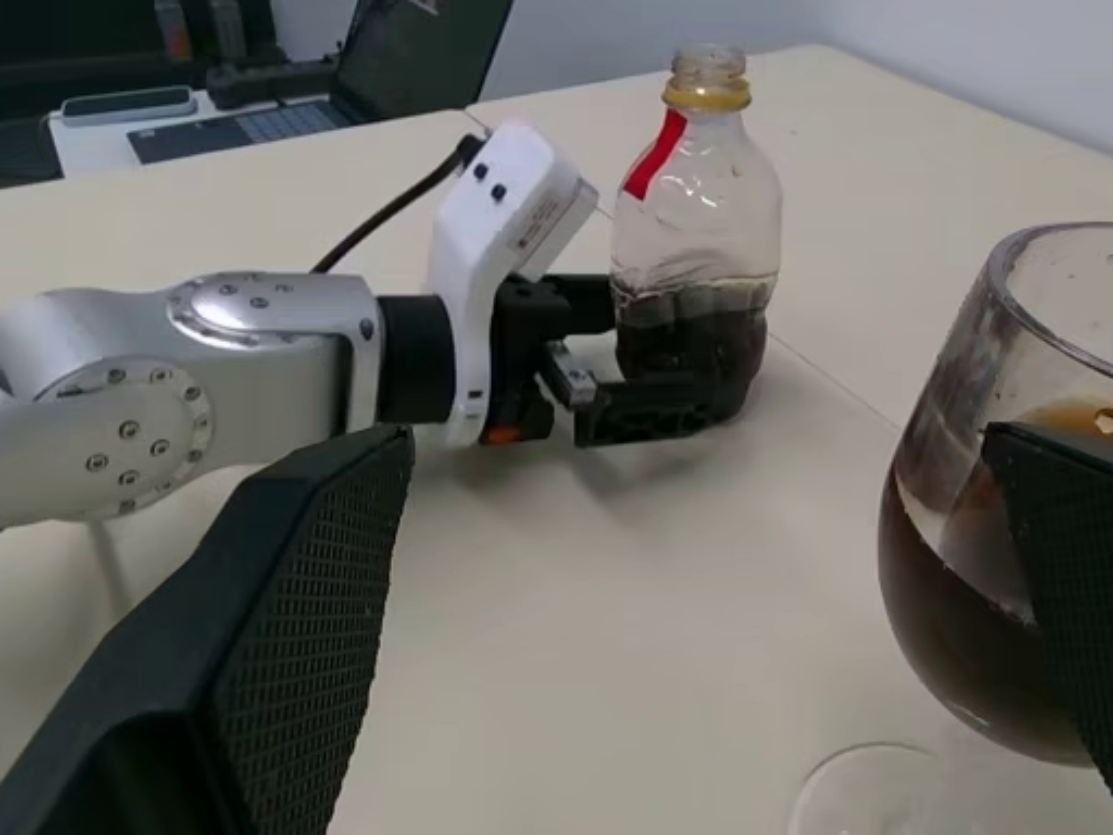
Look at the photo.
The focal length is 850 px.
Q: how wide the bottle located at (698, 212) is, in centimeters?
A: Somewhere near 6.4 centimeters.
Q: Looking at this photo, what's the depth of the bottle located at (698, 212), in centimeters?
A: Roughly 30.7 centimeters from the viewpoint.
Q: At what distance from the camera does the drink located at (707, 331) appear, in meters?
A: It's 0.334 meters away.
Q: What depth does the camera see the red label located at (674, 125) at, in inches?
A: It's roughly 11.9 inches from the lens.
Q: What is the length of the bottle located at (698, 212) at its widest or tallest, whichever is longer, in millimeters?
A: Roughly 122 millimeters.
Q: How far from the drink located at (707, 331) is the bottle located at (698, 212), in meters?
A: I'd say 0.050 meters.
